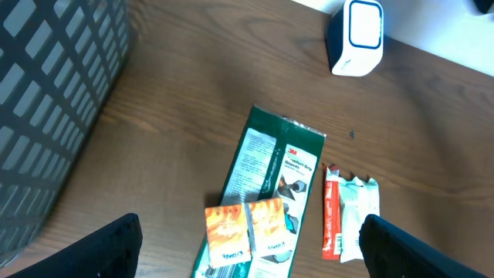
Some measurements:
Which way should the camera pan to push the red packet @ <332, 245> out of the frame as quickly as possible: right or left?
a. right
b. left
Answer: b
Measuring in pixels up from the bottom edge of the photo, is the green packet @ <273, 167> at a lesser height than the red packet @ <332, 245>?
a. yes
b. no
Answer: b
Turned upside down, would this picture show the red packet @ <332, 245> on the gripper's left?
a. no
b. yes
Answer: b
